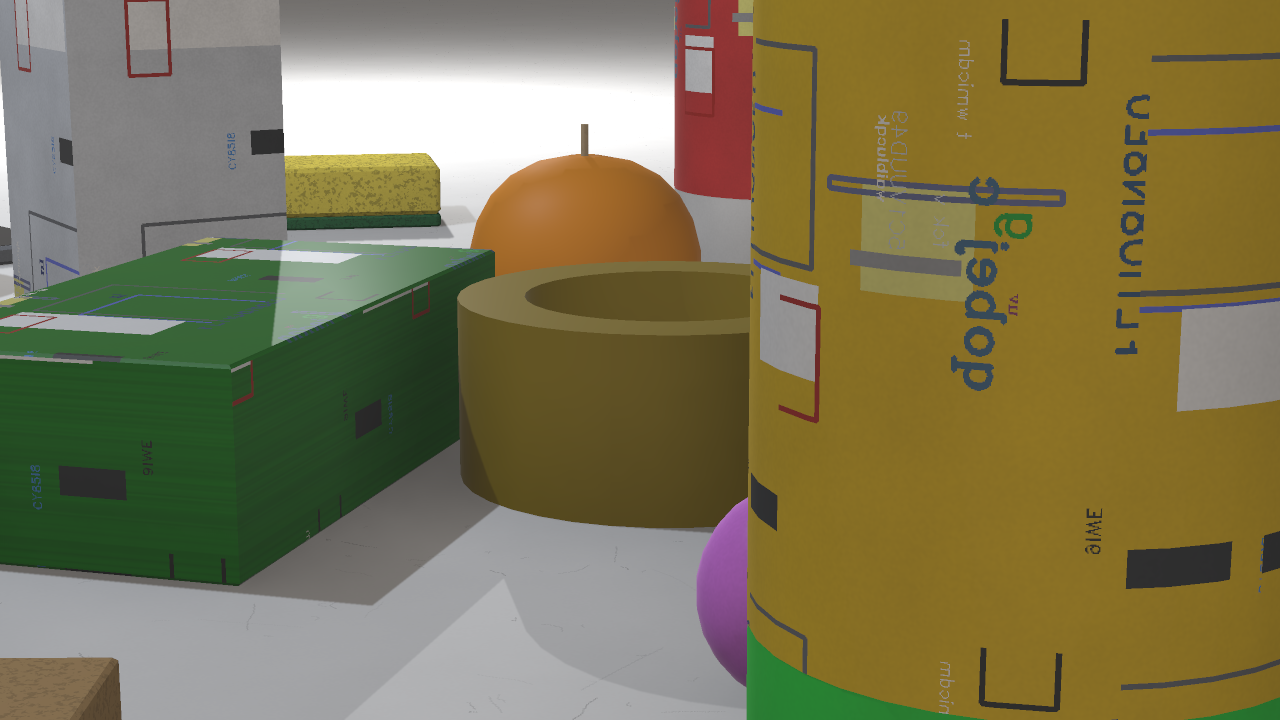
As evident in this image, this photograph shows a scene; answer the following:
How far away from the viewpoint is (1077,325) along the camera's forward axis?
27.3 centimetres

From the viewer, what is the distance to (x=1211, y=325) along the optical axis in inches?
10.84

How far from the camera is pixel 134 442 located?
1.547 feet

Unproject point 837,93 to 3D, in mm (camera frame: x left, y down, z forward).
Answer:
(-26, -36, 283)

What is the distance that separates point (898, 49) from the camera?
0.275 m

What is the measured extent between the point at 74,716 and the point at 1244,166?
7.43 inches

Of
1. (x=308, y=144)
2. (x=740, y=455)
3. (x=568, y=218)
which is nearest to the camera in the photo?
(x=740, y=455)

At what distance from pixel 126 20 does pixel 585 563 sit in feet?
0.918

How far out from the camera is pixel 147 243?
26.96 inches

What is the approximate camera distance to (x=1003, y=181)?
0.891 feet

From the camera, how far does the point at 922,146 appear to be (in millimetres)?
275

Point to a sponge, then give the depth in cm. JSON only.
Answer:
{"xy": [362, 191], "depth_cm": 100.7}

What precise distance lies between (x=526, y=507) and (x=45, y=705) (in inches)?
8.42

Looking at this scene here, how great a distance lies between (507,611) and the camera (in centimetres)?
45.5

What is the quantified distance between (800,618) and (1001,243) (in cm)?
6.5

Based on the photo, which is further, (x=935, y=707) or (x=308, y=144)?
(x=308, y=144)

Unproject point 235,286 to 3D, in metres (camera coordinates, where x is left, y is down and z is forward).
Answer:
(0.107, -0.019, 0.559)

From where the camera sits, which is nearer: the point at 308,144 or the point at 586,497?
the point at 586,497
